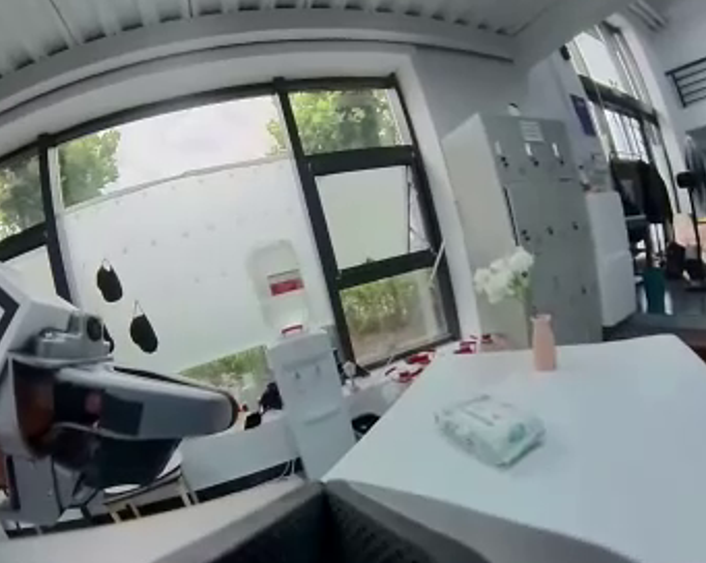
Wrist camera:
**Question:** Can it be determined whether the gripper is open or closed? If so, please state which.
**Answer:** It cannot be clearly determined.

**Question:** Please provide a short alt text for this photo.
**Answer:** A white table with a soft pack and a vase of white flowers stands in a room with large windows, a water dispenser and grey lockers.

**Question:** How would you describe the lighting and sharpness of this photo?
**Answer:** The scene is lit by bright daylight from the windows, and the image is somewhat soft and lacking in fine detail.

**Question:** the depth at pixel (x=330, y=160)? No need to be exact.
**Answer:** 7 ft

